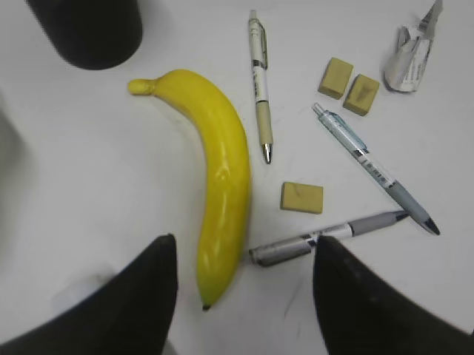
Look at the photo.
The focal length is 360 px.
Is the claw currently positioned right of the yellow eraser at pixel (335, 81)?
No.
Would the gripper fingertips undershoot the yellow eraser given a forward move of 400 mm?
No.
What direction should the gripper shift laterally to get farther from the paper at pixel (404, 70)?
Left.
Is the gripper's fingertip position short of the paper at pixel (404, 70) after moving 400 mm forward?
No.
